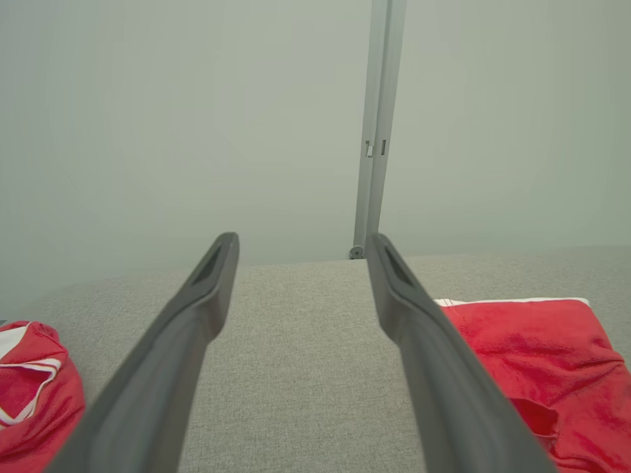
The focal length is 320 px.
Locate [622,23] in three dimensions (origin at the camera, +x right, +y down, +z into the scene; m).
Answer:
(0.684, -0.474, 0.702)

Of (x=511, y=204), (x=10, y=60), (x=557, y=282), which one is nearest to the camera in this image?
(x=557, y=282)

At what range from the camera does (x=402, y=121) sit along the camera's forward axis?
28.40 inches

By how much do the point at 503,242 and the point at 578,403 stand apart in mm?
736

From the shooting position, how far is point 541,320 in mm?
268

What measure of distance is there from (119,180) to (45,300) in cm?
32.6

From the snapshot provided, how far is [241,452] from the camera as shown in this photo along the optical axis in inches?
9.19

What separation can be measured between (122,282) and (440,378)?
0.47 meters

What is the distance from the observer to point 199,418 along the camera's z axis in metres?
0.25

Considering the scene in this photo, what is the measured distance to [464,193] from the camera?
32.30 inches

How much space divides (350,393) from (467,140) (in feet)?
2.23

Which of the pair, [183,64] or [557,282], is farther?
[183,64]

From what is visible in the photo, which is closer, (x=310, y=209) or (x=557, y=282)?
(x=557, y=282)

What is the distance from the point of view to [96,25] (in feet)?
1.74

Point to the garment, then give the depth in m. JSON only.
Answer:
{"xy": [555, 368], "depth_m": 0.248}

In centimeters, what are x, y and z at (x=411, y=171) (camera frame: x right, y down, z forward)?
(22.7, -15.4, 77.4)

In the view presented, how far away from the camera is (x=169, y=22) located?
55.1 cm

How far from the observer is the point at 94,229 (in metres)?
0.68
